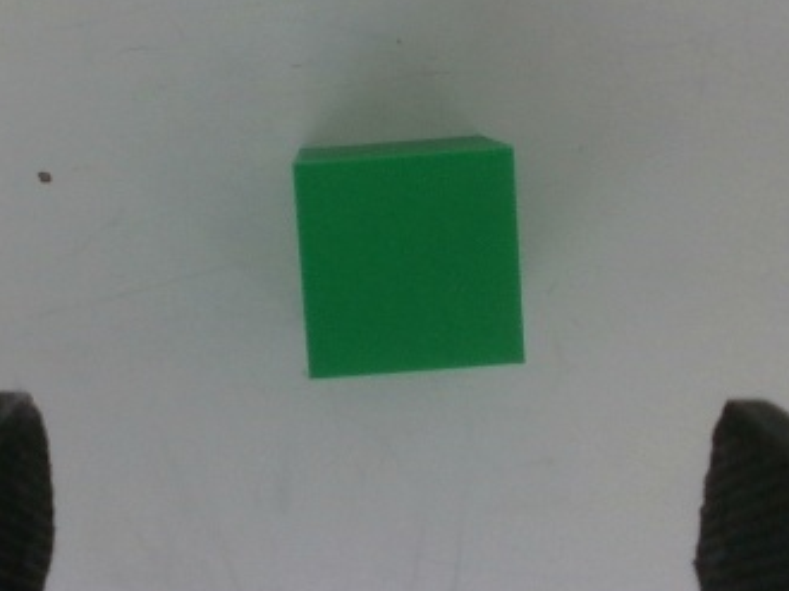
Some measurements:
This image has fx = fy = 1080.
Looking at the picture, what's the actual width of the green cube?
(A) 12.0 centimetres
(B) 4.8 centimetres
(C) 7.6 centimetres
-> (B) 4.8 centimetres
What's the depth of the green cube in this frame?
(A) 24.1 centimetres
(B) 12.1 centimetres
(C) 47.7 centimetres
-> (A) 24.1 centimetres
